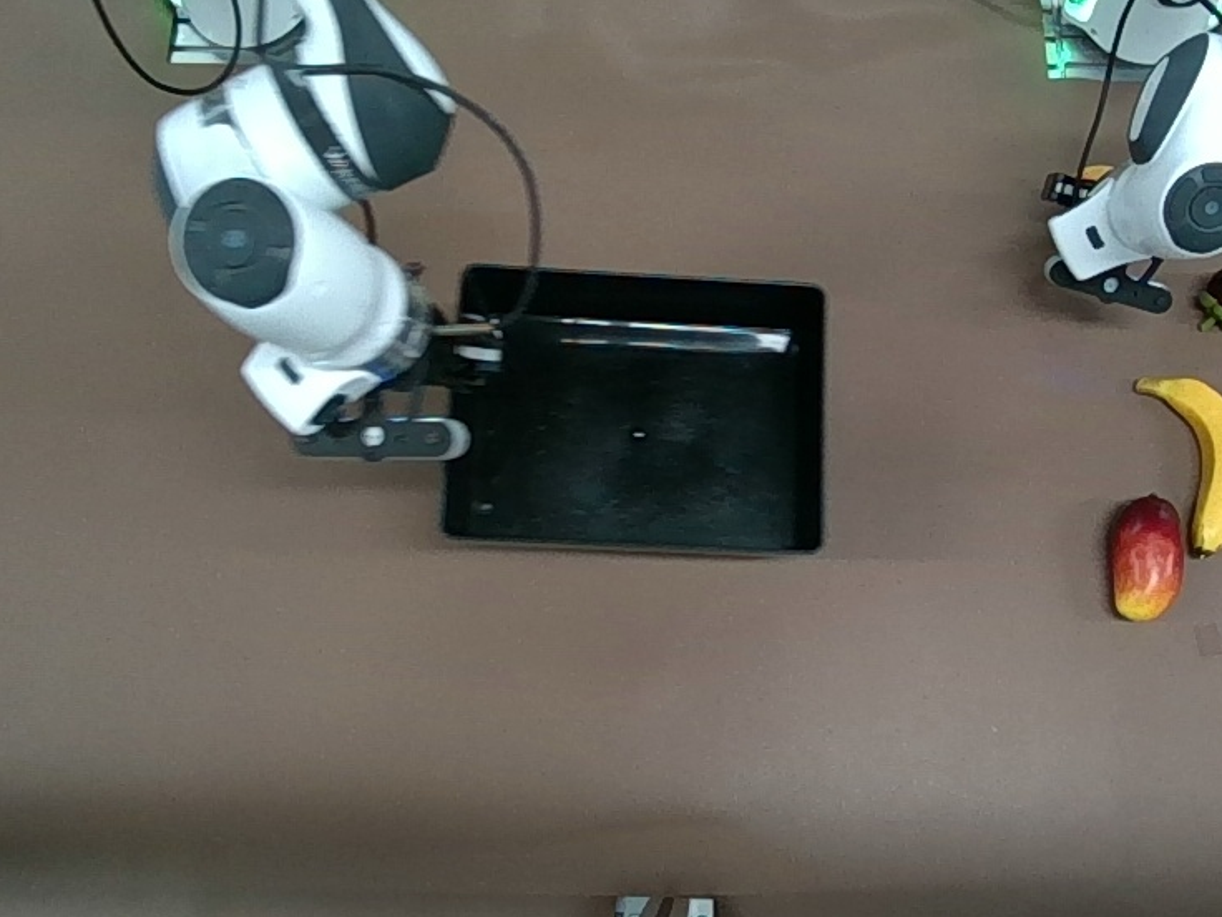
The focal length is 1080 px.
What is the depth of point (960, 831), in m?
0.99
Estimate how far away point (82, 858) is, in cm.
98.3
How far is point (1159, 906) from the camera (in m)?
0.97
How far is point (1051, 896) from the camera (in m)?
0.97
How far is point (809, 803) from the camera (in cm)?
99.8
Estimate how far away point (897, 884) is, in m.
0.97
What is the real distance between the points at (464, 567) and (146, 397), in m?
0.39
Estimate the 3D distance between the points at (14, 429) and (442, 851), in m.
0.62
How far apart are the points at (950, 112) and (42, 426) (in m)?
1.04
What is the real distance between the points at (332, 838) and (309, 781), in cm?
5.7
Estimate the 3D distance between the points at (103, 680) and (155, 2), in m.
0.78
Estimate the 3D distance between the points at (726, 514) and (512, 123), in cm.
53.4
